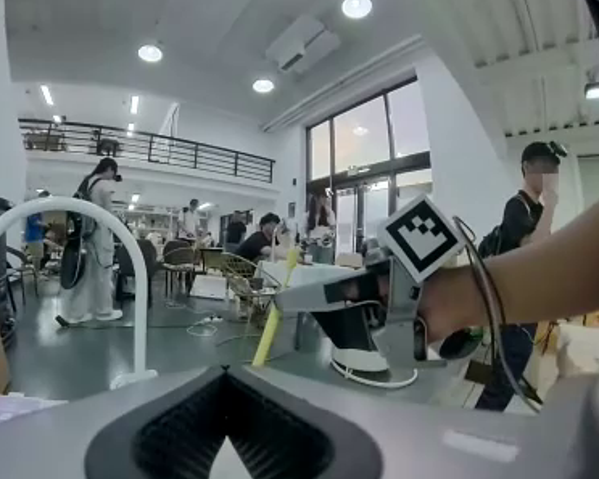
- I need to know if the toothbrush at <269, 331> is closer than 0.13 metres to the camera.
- No.
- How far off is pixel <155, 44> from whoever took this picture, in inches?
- Around 156.1 inches.
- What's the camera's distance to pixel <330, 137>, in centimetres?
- Around 651.4 centimetres.
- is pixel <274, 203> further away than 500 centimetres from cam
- Yes.
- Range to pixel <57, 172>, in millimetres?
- Around 3629 millimetres.
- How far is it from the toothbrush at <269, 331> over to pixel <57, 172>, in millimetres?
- Around 6481 millimetres.
